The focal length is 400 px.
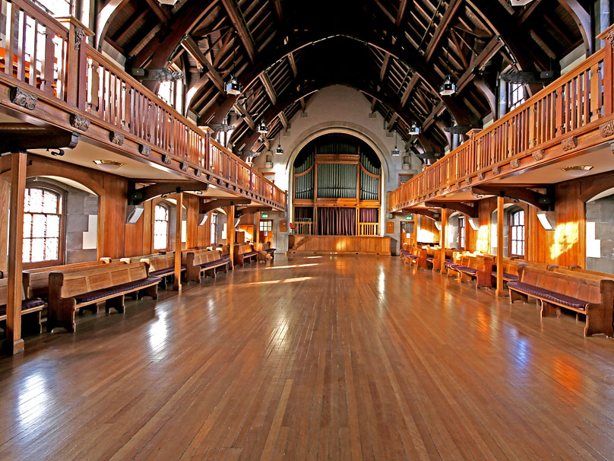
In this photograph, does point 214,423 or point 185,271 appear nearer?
point 214,423

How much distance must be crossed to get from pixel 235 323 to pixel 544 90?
200 inches

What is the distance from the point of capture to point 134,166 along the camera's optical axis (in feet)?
20.5

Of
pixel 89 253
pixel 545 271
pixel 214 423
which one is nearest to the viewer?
pixel 214 423

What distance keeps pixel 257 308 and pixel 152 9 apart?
601 centimetres

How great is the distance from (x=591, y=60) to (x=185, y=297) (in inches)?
273

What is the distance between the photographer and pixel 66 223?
7.20 metres

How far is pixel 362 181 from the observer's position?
72.1 ft

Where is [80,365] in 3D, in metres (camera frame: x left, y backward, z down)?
(2.01, -3.68, 1.19)

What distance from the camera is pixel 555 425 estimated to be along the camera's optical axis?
8.06 feet

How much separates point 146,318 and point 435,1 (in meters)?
10.0

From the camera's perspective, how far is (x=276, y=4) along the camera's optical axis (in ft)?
36.8

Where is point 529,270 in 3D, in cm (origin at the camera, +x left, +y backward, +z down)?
(-393, -682, 70)

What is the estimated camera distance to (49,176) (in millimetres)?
6351

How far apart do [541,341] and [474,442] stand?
2.75 metres

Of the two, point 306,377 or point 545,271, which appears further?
point 545,271

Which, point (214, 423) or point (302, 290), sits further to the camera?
point (302, 290)

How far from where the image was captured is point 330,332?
479 centimetres

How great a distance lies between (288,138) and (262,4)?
404 inches

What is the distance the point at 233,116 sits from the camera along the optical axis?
14561mm

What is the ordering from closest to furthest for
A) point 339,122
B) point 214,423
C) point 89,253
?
point 214,423 → point 89,253 → point 339,122

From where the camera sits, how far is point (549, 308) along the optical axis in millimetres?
5714

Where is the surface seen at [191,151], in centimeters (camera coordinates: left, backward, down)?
(209, -734, -144)
